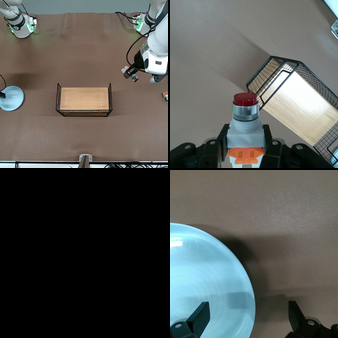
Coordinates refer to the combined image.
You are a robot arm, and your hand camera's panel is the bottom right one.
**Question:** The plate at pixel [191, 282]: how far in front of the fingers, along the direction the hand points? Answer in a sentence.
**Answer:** For the fingertips to be even with the plate at pixel [191, 282], the arm must advance 0.009 metres.

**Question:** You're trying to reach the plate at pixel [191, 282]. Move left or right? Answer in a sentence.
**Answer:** With the gripper as reference, the plate at pixel [191, 282] sits to the left.

